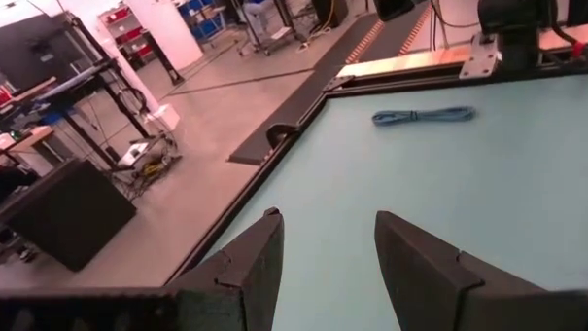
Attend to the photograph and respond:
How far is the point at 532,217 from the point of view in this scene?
32.1 centimetres

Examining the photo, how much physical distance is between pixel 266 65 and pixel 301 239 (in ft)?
12.16

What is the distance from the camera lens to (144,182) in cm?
269.0

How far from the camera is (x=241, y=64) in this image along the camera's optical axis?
4.38 meters

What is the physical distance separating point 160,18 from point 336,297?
211.18 inches

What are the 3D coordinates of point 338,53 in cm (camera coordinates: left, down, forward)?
(-46.1, -115.3, 322.5)

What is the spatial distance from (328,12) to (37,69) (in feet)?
9.63

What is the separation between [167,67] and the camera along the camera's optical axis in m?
4.85

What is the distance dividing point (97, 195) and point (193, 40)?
371.4cm

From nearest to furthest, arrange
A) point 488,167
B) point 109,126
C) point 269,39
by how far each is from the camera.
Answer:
point 488,167, point 109,126, point 269,39

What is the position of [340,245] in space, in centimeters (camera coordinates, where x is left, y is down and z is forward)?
(-5.9, 10.2, 39.6)

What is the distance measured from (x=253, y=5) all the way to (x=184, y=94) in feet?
4.95

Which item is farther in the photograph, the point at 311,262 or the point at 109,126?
the point at 109,126

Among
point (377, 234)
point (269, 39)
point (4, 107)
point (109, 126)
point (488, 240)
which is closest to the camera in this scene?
point (377, 234)

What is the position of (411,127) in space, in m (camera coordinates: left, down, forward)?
(-0.197, -0.064, 0.523)

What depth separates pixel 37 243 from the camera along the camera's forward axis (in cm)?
182.8

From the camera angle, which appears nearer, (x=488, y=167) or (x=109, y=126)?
(x=488, y=167)

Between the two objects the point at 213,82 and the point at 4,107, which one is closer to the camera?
the point at 4,107

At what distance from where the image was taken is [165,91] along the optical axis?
4740mm

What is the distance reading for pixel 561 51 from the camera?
489mm

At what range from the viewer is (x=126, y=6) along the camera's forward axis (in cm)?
447.1

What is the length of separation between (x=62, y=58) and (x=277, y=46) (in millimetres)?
2553

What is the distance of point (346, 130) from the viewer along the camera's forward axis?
0.60 m
